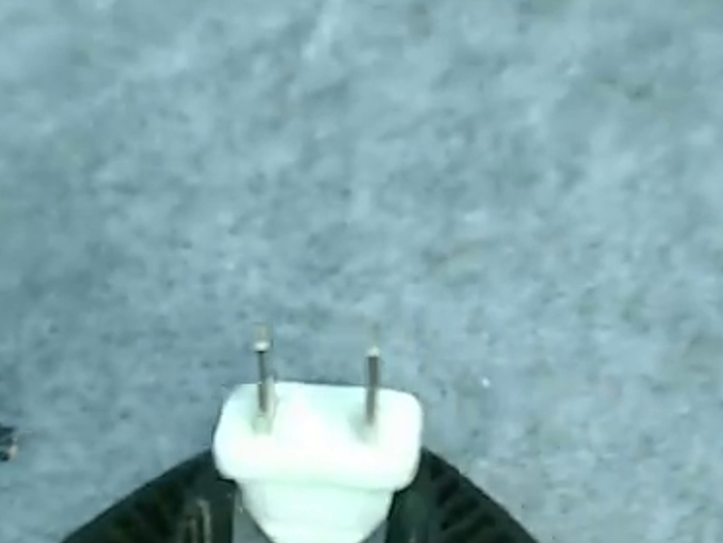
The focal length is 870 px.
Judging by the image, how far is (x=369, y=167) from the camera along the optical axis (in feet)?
0.320

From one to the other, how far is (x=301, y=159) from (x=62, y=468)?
54 millimetres

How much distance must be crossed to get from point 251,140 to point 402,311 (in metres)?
0.028

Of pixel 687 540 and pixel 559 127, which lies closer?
pixel 559 127

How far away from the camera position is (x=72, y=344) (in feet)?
0.343

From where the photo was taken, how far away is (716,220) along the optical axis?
0.343 ft

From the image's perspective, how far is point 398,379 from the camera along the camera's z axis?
0.363ft

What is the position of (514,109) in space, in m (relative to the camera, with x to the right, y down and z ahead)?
(0.016, -0.017, 0.096)

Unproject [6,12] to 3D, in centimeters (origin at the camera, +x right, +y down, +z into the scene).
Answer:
(-3.5, -2.6, 8.6)

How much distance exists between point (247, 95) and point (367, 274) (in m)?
0.025

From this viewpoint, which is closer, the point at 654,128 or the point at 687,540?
the point at 654,128

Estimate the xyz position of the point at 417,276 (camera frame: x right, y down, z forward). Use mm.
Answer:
(7, 1, 104)

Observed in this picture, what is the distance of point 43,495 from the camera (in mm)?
115

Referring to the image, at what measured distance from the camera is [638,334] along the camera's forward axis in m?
0.111

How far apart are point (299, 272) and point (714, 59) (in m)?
0.049

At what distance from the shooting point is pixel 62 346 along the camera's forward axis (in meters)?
0.105

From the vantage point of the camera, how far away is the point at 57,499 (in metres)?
0.116

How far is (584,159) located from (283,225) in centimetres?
3.4

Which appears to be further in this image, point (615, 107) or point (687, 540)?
point (687, 540)

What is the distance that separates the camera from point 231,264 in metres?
0.102
